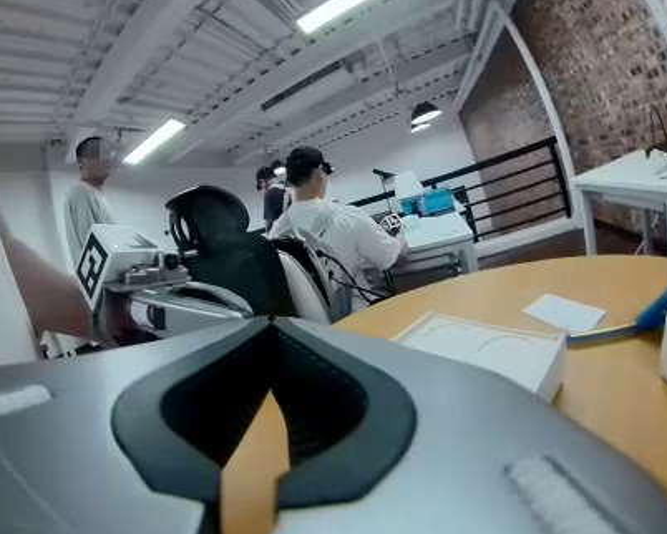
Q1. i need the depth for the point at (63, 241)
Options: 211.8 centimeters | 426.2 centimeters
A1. 211.8 centimeters

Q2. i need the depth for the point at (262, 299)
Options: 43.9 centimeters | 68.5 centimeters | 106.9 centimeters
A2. 68.5 centimeters

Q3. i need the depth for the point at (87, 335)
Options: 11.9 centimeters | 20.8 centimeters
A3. 20.8 centimeters

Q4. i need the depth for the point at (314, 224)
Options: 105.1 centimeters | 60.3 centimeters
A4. 105.1 centimeters

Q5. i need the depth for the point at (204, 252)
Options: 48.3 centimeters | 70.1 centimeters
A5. 70.1 centimeters

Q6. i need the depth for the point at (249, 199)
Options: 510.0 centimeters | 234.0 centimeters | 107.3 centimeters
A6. 510.0 centimeters

